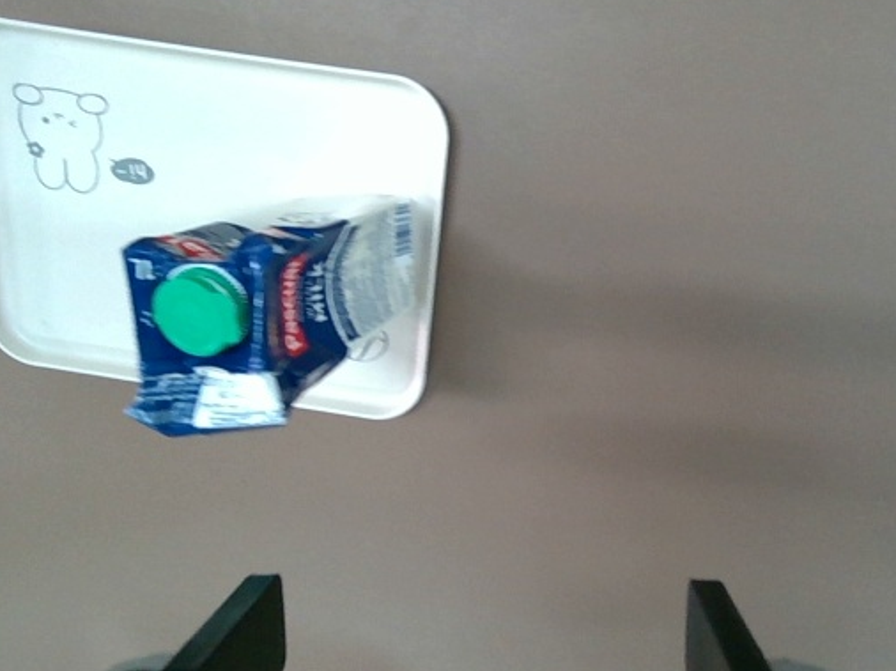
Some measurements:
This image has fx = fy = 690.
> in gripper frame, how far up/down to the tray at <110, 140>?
It's 16.0 cm up.
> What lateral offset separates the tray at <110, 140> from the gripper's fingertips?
It's 25.9 cm to the left.
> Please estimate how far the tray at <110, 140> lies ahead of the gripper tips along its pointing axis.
29.2 cm in the pointing direction.
